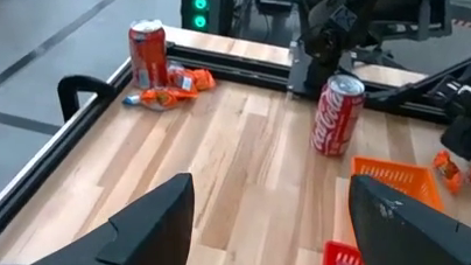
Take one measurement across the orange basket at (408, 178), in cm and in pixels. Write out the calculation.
True size ≈ 11.9 cm
Opposite edges: (354, 157), (437, 191)
Apparent size = √((437 − 354)² + (191 − 157)²) = 90 px
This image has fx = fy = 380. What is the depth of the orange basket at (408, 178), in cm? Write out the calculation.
Distance = focal length × true size ÷ apparent size = 380 × 11.9 ÷ 90 = 50.2 cm
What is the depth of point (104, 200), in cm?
51.9
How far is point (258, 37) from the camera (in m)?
2.596
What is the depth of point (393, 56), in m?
2.630
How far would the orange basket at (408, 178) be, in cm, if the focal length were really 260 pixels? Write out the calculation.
Distance = focal length × true size ÷ apparent size = 260 × 11.9 ÷ 90 = 34.4 cm
